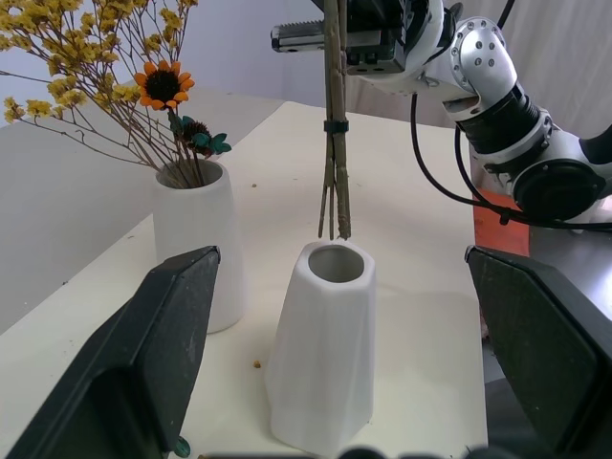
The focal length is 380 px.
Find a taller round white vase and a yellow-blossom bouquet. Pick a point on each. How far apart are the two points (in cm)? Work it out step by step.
Taller round white vase: pixel (194, 219), depth ~ 25.1 cm
Yellow-blossom bouquet: pixel (81, 43), depth ~ 18.2 cm
Offset in the image plane ~ 9.1 cm
Depth offset = 25.1 - 18.2 = 6.9 cm
Total distance = sqrt(offset in the image plane**2 + depth offset**2) = sqrt(9.1**2 + 6.9**2) = 11.4 cm
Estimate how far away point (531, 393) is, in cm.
7.5
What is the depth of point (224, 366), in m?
0.28
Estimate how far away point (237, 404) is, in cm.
26.2
